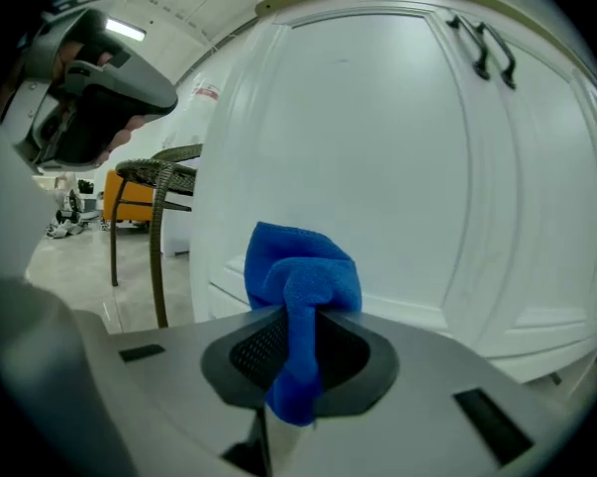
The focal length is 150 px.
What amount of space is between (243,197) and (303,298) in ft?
0.378

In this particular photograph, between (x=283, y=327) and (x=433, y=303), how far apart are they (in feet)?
0.356

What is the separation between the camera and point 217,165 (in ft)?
0.529

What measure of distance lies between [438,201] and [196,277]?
299 mm

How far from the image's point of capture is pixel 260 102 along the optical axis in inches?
5.08

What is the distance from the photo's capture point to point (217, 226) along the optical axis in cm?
17.0

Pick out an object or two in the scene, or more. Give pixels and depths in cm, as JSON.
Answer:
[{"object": "door", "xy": [383, 160], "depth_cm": 9.0}, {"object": "cloth", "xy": [301, 269], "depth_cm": 10.2}]

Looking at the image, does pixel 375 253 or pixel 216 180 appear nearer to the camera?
pixel 375 253

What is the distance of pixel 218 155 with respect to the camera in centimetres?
16.0

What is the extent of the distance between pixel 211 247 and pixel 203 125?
1055mm

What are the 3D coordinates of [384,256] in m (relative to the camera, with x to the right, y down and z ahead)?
(0.061, 0.013, 0.096)

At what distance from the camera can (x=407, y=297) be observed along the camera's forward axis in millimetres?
90

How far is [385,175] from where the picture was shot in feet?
0.299

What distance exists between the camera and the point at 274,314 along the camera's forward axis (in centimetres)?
8.9

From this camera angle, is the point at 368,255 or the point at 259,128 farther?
the point at 259,128

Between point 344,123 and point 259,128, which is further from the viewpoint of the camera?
point 259,128

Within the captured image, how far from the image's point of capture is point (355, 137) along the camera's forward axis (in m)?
0.097

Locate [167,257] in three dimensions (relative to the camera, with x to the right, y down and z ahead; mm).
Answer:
(-823, 129, 771)
